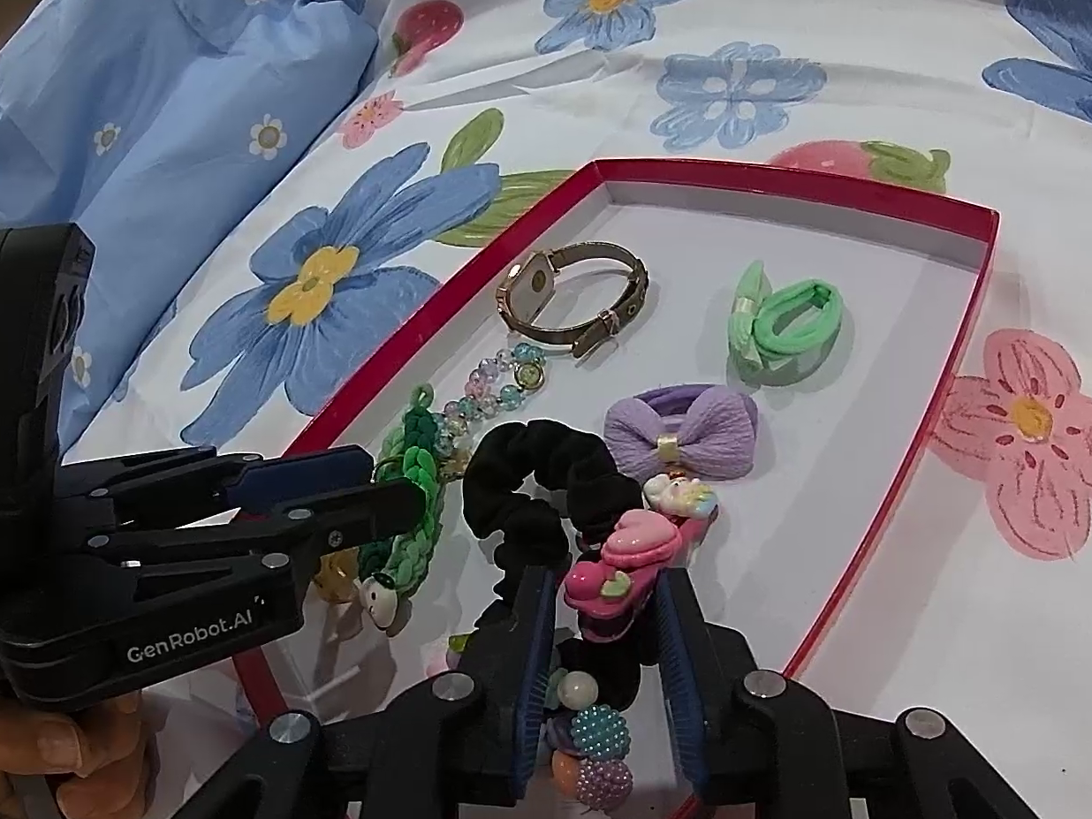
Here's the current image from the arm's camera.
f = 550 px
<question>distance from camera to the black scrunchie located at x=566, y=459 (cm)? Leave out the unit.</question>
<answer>16.0</answer>
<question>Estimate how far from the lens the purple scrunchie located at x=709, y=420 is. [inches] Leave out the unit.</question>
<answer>6.2</answer>
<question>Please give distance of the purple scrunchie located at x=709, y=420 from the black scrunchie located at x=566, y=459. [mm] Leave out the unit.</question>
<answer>43</answer>
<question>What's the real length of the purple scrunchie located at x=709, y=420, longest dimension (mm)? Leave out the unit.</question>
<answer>47</answer>
